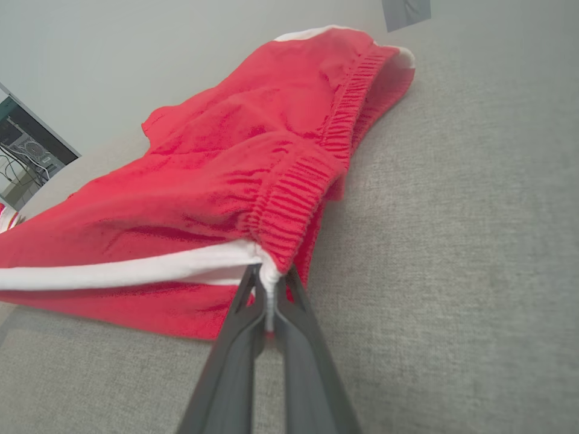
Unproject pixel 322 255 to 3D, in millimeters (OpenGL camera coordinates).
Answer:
(15, -18, -140)

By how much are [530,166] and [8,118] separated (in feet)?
6.18

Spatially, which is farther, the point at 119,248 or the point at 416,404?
the point at 119,248

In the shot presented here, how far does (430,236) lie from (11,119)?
187.3 cm

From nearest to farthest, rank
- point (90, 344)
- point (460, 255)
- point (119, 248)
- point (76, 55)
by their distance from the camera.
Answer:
point (460, 255)
point (119, 248)
point (90, 344)
point (76, 55)

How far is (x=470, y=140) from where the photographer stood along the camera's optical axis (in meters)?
0.15

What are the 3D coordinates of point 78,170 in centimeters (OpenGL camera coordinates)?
(-35.8, 8.0, -48.1)

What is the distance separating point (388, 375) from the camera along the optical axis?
0.323 ft

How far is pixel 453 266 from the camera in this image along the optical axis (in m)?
0.11

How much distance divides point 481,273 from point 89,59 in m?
0.89

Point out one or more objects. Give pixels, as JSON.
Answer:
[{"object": "garment", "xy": [218, 187]}]

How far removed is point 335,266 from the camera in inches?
5.24

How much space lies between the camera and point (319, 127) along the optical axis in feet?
0.53

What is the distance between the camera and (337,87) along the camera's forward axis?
0.17m

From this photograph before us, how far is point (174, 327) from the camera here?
13.8cm

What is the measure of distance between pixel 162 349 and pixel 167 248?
0.06 metres

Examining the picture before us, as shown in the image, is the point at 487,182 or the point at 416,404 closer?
the point at 416,404

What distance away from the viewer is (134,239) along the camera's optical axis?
139 mm
